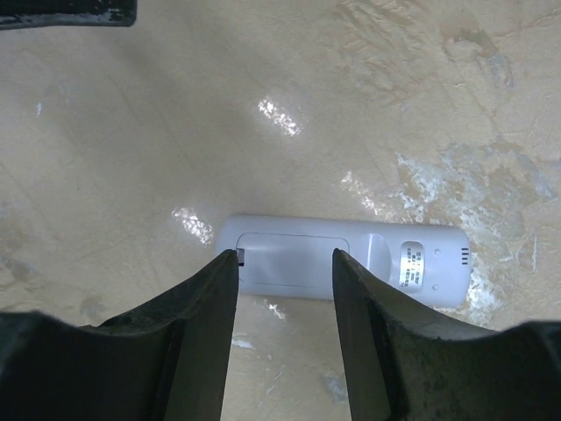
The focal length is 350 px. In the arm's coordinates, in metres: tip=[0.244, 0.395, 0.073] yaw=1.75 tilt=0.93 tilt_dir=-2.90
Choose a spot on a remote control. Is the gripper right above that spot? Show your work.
Remote control: at (294, 260)
Spot straight below the gripper: (290, 252)
Error right in the image ~ 0.002 m
Error up in the image ~ -0.004 m
Image right, in the arm's axes = (cos(yaw), sin(yaw)) = (cos(1.75), sin(1.75)) = (-0.178, 0.984)
Image up, in the arm's axes = (-sin(yaw), cos(yaw)) = (-0.984, -0.178)
Move = error right * image right + error up * image up = 0.002 * (-0.178, 0.984) + (-0.004) * (-0.984, -0.178) = (0.004, 0.003) m
Goal = tip + move = (0.244, 0.395) + (0.004, 0.003) = (0.248, 0.398) m
Distance to move = sqrt(0.004**2 + 0.003**2) = 0.005 m
Lined up (within 0.02 m)? 0.005 < 0.02, so yes
